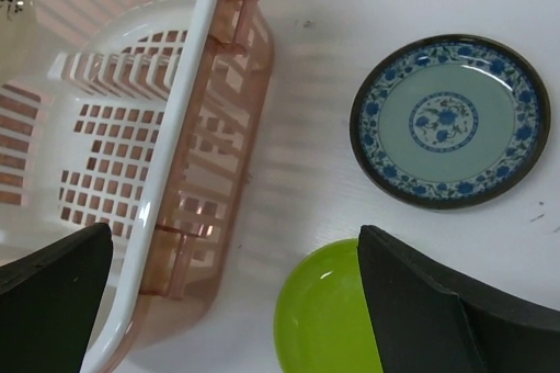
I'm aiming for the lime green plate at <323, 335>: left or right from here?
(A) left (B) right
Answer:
B
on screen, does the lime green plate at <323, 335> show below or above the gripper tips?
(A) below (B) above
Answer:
A
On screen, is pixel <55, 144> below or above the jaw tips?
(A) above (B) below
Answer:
A
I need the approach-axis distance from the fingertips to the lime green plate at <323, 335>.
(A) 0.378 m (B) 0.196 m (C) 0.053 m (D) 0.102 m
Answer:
C
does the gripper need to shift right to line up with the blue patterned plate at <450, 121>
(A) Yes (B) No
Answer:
A
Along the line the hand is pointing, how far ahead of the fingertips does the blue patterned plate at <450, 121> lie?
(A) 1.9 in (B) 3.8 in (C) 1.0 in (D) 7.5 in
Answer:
D
